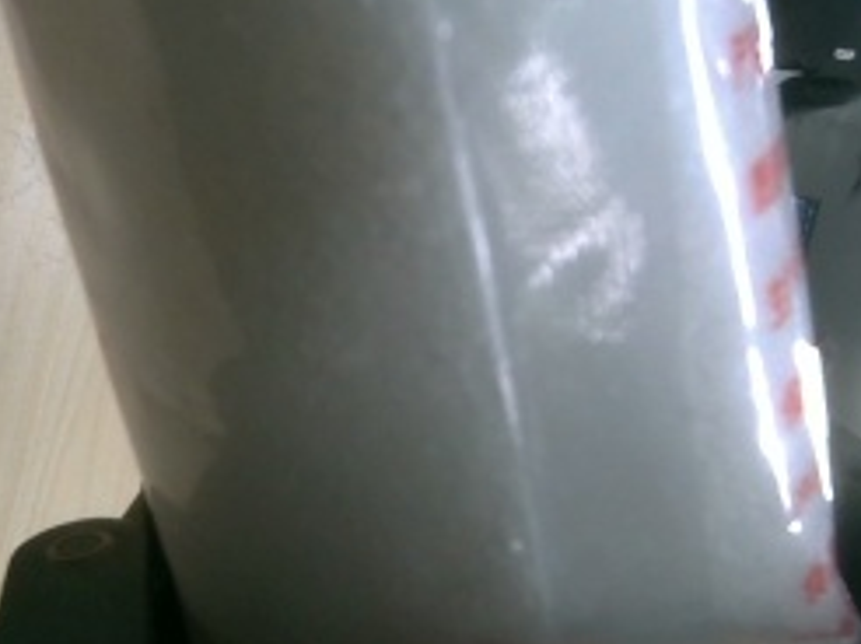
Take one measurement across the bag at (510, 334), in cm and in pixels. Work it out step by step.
Real span ~ 6.2 cm
Edge pixels: (117, 396), (805, 289)
Apparent span = sqrt((805 - 117)**2 + (396 - 289)**2) = 696 px
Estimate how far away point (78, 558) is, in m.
0.07
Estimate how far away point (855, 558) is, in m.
0.07
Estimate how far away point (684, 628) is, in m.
0.07
